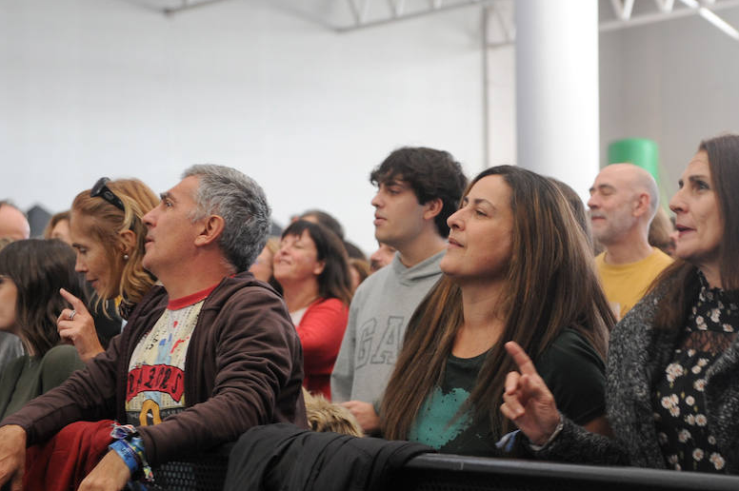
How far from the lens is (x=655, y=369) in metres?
2.34

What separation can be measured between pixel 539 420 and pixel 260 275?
387cm

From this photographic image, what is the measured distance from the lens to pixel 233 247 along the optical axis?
2.94 m

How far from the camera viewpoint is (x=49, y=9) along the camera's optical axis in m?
15.8

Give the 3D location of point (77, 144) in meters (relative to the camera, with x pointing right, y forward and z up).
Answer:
(-3.44, 15.75, 1.20)

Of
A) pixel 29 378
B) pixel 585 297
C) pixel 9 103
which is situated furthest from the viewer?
pixel 9 103

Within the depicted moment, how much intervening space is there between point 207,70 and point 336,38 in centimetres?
225

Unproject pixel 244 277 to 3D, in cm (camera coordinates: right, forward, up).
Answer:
(-27, 286, -7)

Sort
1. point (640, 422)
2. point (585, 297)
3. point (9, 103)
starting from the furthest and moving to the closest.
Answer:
point (9, 103) > point (585, 297) > point (640, 422)

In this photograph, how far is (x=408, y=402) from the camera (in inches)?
110

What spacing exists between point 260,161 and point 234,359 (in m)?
14.9

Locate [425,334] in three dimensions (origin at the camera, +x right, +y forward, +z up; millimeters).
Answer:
(126, 2935, -200)

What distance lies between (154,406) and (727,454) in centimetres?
120

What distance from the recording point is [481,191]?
113 inches

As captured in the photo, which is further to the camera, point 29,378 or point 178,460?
point 29,378

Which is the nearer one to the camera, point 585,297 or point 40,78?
point 585,297

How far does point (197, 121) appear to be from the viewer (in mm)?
16813

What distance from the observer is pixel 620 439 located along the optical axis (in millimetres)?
2355

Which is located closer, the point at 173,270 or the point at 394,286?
the point at 173,270

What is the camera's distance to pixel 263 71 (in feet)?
57.7

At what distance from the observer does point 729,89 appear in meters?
19.9

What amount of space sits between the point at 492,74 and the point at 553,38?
1468 centimetres

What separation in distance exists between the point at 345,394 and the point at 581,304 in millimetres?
1373
